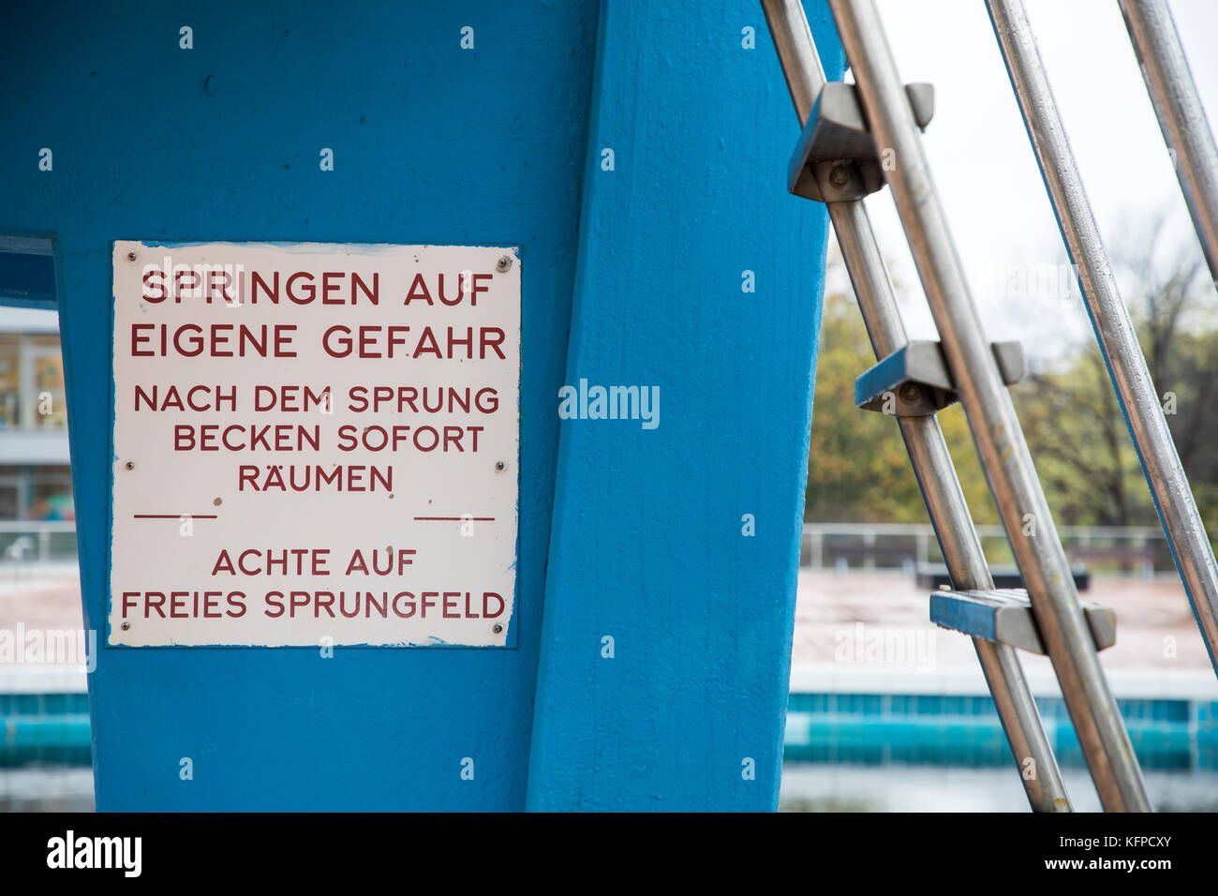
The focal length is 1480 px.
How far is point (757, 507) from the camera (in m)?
1.433
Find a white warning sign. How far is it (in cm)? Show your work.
Location: (312, 446)
Edges: (111, 509), (516, 380)
Apparent size = √((516 − 111)² + (509 − 380)²) = 425 px
True size ≈ 42.0 cm
Distance = focal length × true size / apparent size = 1480 × 42.0 / 425 = 146.3 cm
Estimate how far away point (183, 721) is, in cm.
144.6
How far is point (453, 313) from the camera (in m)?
1.467
